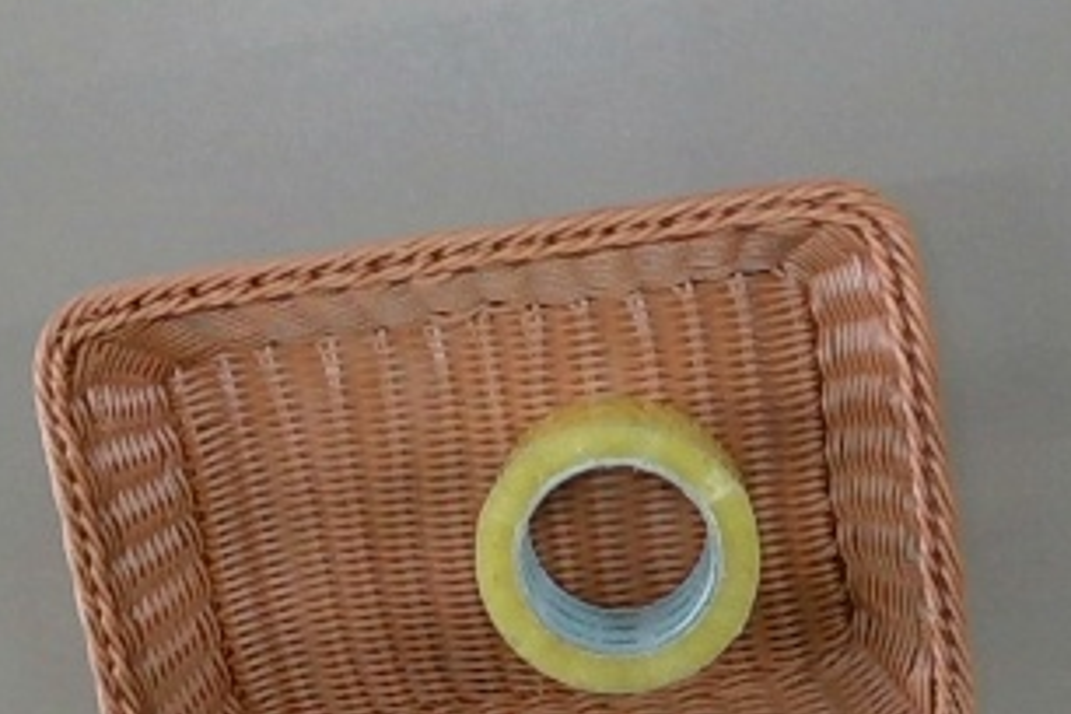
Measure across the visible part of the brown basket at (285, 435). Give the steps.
True size ≈ 34.3 cm
Opposite edges: (80, 596), (943, 473)
Size in pixels = √((943 - 80)² + (596 - 473)²) = 872 px
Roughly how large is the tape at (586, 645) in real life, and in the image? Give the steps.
True size ≈ 11.6 cm
Opposite edges: (617, 400), (617, 691)
Size in pixels = 691 - 400 = 291 px
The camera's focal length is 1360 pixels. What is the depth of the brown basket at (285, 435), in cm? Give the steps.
Distance = focal length × true size / size in pixels = 1360 × 34.3 / 872 = 53.5 cm
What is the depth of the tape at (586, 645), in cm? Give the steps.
Distance = focal length × true size / size in pixels = 1360 × 11.6 / 291 = 54.2 cm
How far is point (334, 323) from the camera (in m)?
0.57
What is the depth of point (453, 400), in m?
0.58
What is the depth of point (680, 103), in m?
0.56
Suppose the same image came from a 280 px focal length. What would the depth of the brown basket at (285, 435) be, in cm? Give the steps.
Distance = focal length × true size / size in pixels = 280 × 34.3 / 872 = 11.0 cm
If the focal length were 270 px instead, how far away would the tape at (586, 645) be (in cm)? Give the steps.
Distance = focal length × true size / size in pixels = 270 × 11.6 / 291 = 10.8 cm
